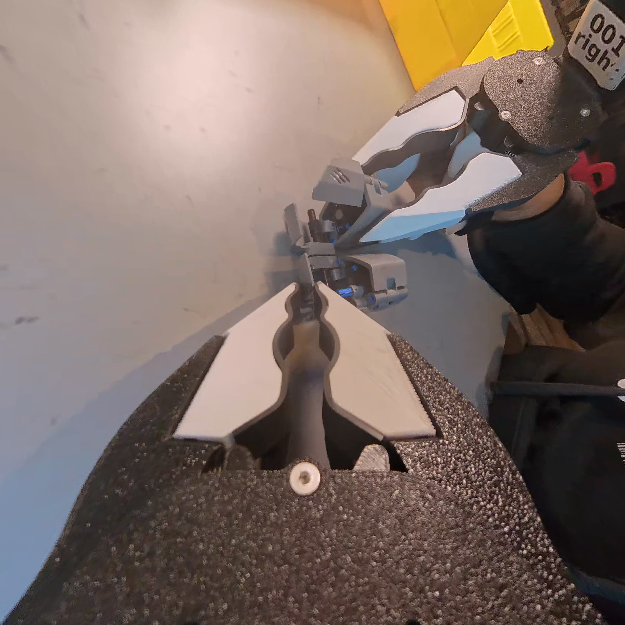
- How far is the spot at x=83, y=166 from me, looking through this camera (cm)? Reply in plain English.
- The spot at x=83, y=166 sits 11.6cm from the camera.
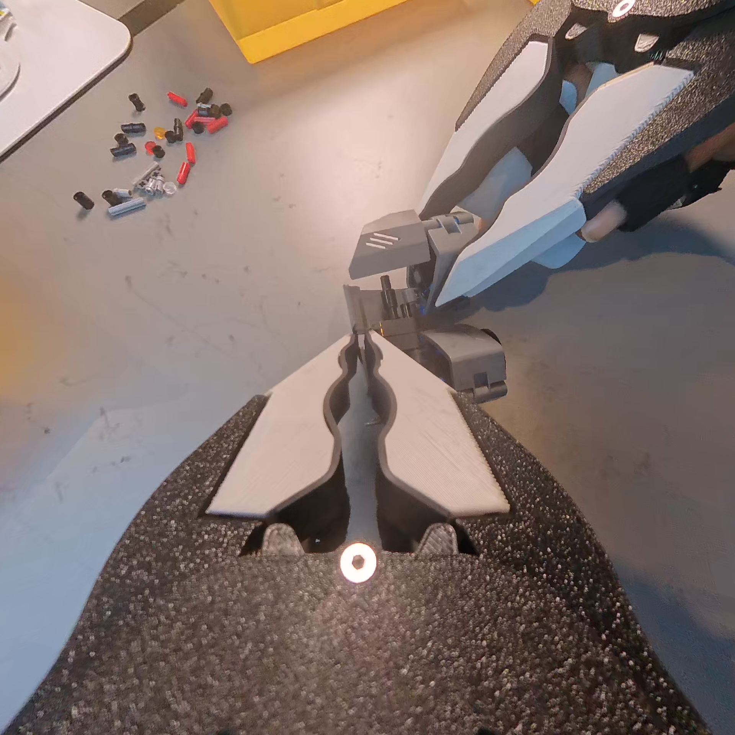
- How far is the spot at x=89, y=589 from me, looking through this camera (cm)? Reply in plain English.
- The spot at x=89, y=589 sits 15.2cm from the camera.
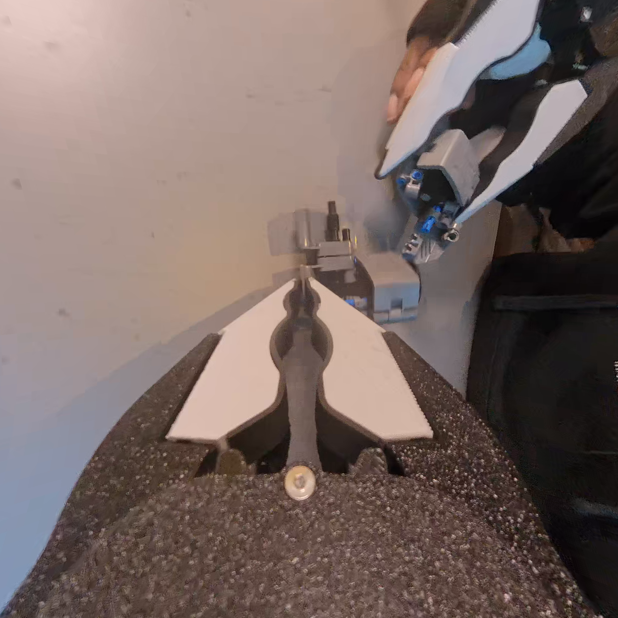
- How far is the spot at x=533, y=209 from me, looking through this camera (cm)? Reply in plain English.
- The spot at x=533, y=209 sits 34.2cm from the camera.
